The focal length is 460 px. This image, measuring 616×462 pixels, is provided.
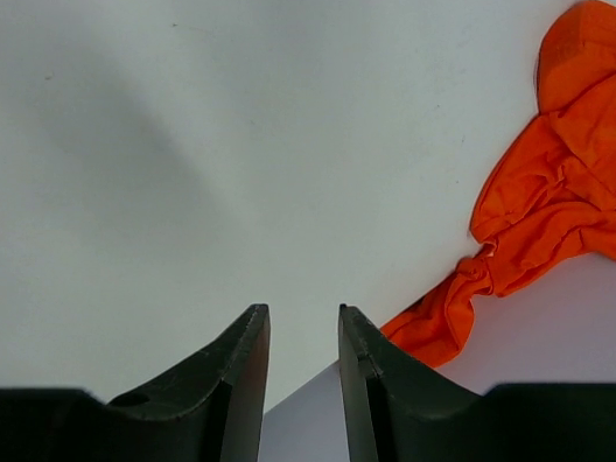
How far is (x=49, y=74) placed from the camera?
228 millimetres

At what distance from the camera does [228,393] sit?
0.243 feet

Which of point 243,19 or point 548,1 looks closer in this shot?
point 243,19

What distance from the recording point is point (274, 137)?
12.28 inches

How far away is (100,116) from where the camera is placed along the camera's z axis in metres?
0.250

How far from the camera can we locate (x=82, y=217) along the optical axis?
0.909 ft

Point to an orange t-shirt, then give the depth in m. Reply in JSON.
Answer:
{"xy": [586, 167], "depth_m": 0.489}

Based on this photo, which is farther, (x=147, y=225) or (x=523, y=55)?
(x=523, y=55)

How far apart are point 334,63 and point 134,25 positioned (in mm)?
126

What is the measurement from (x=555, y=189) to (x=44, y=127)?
0.496m

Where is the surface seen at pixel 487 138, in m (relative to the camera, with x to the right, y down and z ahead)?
(0.164, -0.085, 0.425)

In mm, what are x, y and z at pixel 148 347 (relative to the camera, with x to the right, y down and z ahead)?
(-128, 94, 364)

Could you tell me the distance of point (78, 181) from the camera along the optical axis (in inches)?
10.38

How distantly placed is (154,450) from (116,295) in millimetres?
300

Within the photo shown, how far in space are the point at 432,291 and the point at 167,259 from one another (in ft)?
1.086

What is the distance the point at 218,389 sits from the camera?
0.076 m

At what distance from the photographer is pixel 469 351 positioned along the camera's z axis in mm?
543

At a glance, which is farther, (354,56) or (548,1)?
(548,1)
